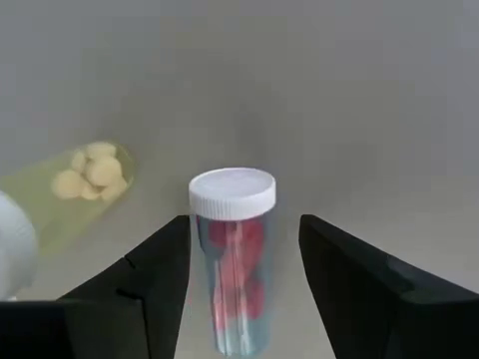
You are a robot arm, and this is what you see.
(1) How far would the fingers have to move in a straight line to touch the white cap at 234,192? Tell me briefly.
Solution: The gap between the jaw tips and the white cap at 234,192 is about 20 millimetres.
